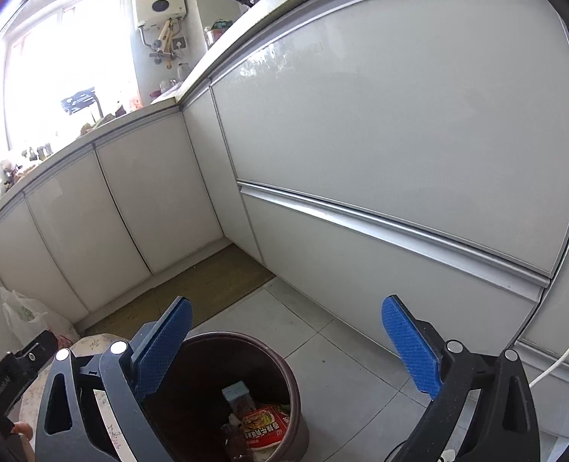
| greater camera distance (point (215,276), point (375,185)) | point (215,276) |
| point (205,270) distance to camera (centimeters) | 104.1 |
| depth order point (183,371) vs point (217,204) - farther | point (217,204) |
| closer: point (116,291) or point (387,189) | point (387,189) |
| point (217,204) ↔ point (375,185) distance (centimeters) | 78.2 |
